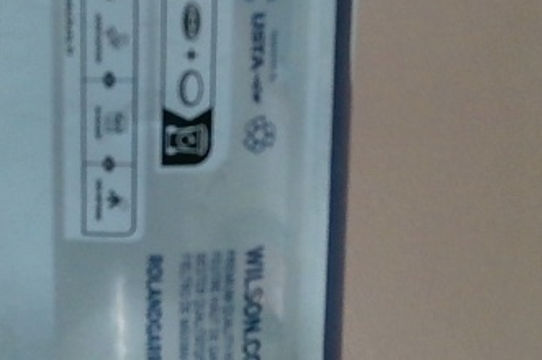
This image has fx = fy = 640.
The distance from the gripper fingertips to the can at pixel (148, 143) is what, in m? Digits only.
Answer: 0.102
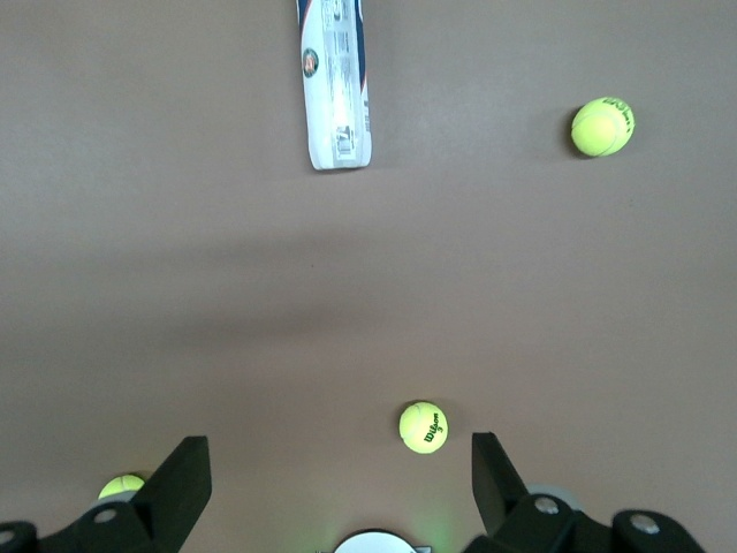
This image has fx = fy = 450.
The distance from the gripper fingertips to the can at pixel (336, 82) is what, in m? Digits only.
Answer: 0.422
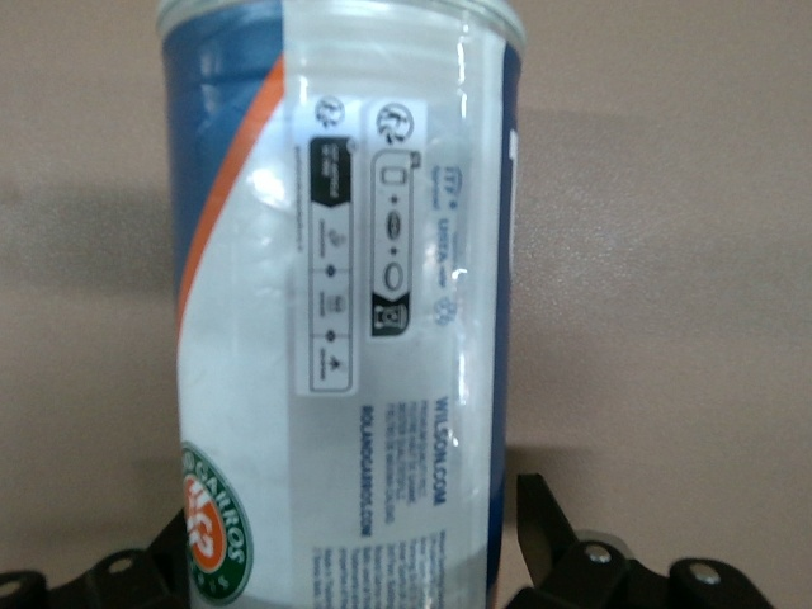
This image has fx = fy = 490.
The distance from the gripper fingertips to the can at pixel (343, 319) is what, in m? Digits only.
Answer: 0.102
